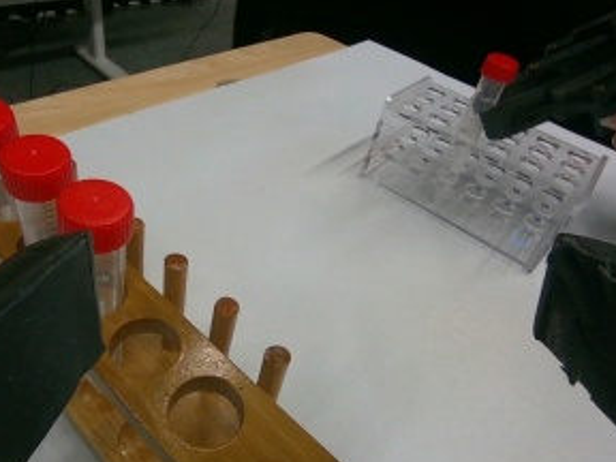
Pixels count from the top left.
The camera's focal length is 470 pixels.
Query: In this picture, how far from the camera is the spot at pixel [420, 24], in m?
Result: Looks like 1.167 meters.
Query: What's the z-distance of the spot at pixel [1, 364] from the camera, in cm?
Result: Depth: 5.8 centimeters.
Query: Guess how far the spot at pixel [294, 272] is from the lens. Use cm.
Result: I'd say 30.7 centimeters.
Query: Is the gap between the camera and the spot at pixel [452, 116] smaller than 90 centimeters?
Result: Yes.
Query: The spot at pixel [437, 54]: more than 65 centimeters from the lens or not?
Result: Yes.
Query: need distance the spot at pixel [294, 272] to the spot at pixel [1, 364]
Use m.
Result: I'd say 0.251 meters.
